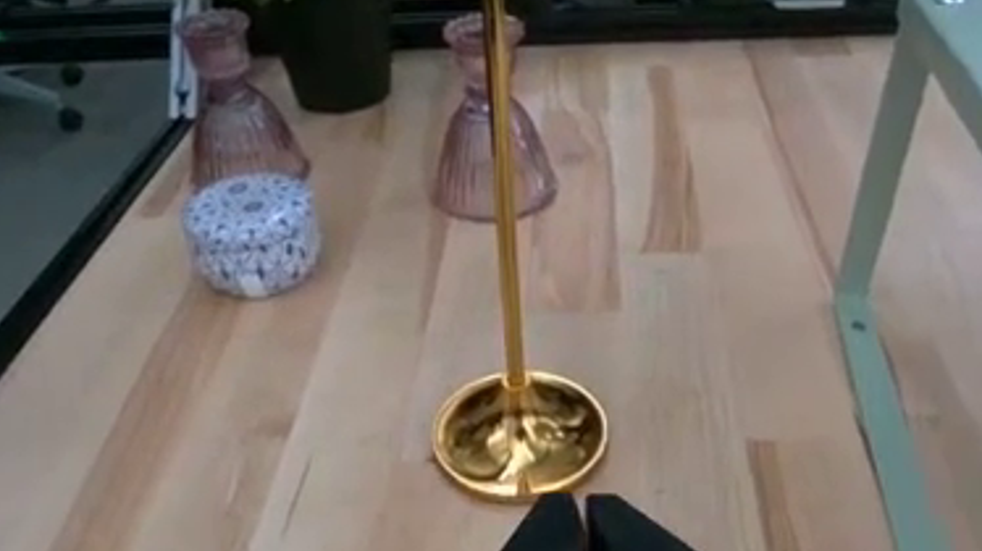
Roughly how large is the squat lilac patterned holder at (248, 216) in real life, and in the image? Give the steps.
True size ≈ 5.8 cm
Edge pixels: (191, 250), (317, 221)
Size in the image = √((317 - 191)² + (250 - 221)²) = 129 px
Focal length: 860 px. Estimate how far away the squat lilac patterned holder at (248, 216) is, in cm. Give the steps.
Depth = focal length × true size / size in the image = 860 × 5.8 / 129 = 38.7 cm
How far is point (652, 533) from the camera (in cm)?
9.2
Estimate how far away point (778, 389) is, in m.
0.345
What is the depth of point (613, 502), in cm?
10.3
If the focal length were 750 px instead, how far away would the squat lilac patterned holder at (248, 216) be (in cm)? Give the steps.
Depth = focal length × true size / size in the image = 750 × 5.8 / 129 = 33.7 cm
